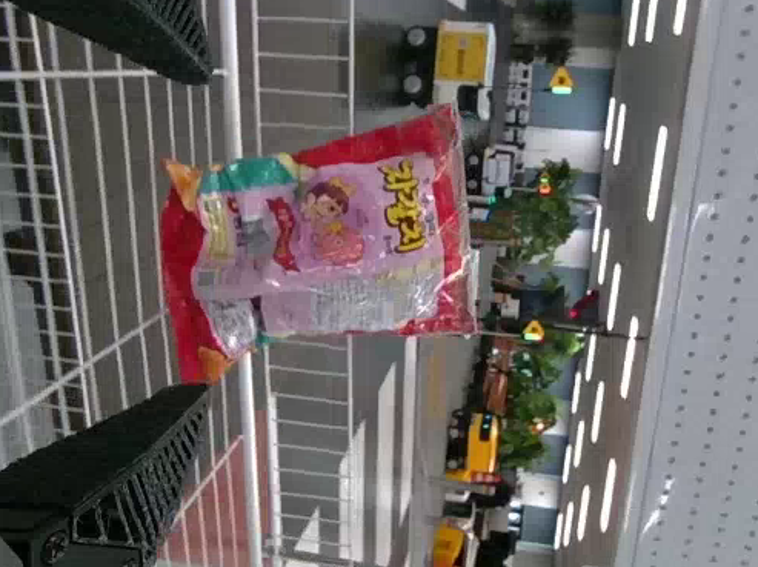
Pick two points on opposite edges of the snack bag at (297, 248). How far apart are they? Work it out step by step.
Physical size ≈ 21.2 cm
Endpoints: (165, 272), (465, 218)
Size in the image = √((465 - 165)² + (272 - 218)²) = 305 px
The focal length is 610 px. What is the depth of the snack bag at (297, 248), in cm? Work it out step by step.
Distance = focal length × physical size / size in the image = 610 × 21.2 / 305 = 42.4 cm
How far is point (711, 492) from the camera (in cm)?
50.3
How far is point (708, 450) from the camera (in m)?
0.494
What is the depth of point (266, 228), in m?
0.406
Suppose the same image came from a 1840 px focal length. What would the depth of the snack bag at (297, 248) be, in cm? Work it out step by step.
Distance = focal length × physical size / size in the image = 1840 × 21.2 / 305 = 127.9 cm
